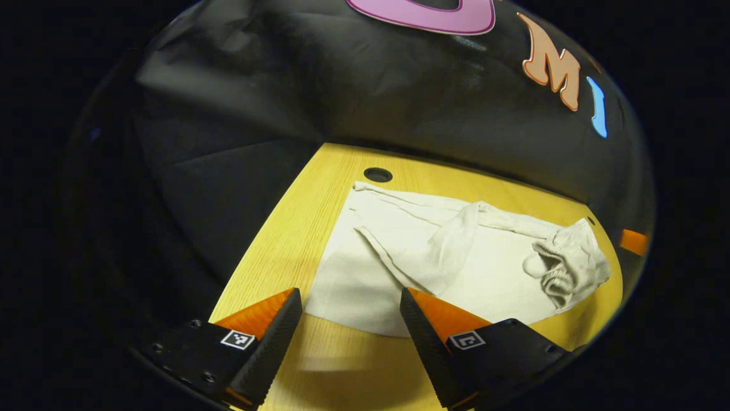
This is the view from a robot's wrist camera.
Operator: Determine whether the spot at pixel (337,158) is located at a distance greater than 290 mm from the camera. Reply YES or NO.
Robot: YES
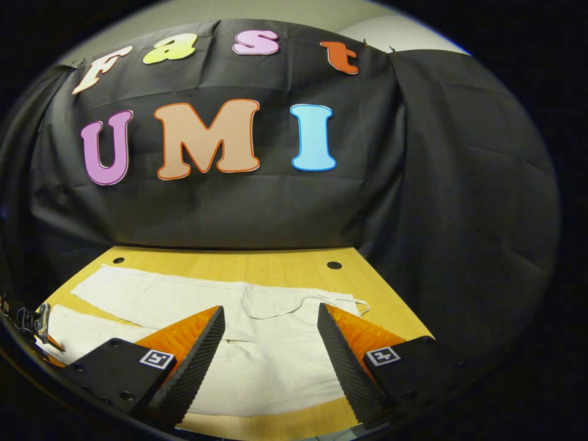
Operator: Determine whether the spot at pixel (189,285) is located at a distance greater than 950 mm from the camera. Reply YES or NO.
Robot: NO
